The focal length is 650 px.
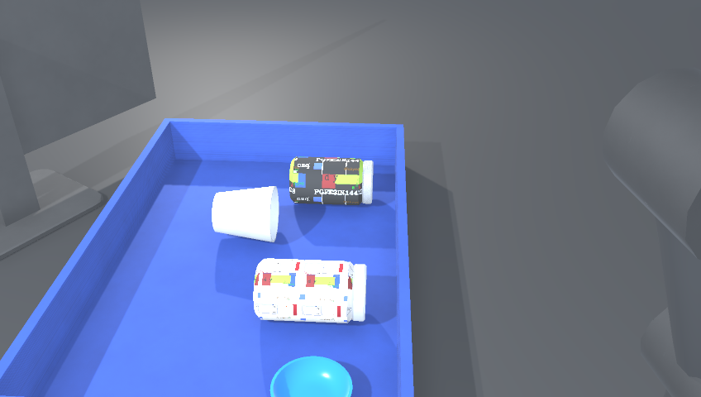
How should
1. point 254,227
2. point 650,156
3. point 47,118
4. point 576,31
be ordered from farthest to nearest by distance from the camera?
point 576,31
point 47,118
point 254,227
point 650,156

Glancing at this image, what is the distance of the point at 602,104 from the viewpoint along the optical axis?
132.8 centimetres

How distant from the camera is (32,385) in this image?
26.40 inches

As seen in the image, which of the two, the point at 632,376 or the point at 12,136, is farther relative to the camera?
the point at 12,136

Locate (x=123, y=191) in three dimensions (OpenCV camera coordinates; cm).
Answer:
(-31.2, -1.0, 89.5)

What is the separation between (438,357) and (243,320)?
23.6 cm

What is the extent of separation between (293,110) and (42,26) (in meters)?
0.503

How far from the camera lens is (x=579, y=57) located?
155.9 cm

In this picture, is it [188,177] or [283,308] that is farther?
[188,177]

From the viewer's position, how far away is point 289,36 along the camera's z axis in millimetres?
1678

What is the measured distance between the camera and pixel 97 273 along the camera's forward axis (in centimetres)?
81.8

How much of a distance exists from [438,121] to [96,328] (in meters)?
0.741

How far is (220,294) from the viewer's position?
82.4 centimetres

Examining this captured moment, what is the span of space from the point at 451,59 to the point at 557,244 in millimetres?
741

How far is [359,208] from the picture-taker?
3.259 feet

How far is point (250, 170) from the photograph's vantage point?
42.83 inches

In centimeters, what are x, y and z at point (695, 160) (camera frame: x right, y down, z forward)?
(19.0, -2.1, 35.7)
